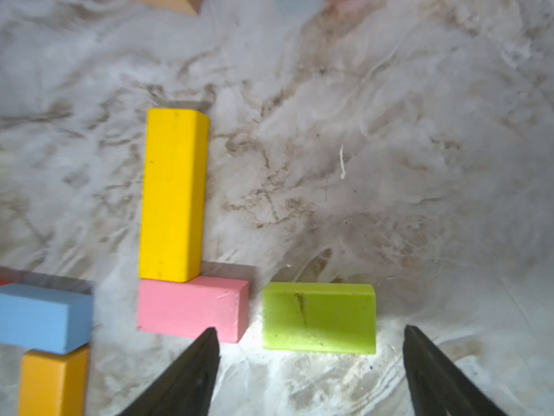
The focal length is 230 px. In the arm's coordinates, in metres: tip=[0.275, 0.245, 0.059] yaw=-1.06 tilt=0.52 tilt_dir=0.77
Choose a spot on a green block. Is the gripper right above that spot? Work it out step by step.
Green block: at (318, 316)
Where the gripper would land: (320, 313)
Offset right in the picture ≈ -0.001 m
Offset up in the picture ≈ -0.002 m
Picture right, in the arm's axes = (cos(yaw), sin(yaw)) = (cos(-1.06), sin(-1.06)) = (0.489, -0.872)
Picture up, in the arm's axes = (-sin(yaw), cos(yaw)) = (0.872, 0.489)
Move = offset right × picture right + offset up × picture up = -0.001 × (0.489, -0.872) + (-0.002) × (0.872, 0.489) = (-0.002, 0.000) m
New position = tip + move = (0.275, 0.245) + (-0.002, 0.000) = (0.273, 0.245) m
Distance to move = √((-0.002)² + 0.000²) = 0.002 m
Lined up (within 0.02 m)? 0.002 < 0.02, so yes
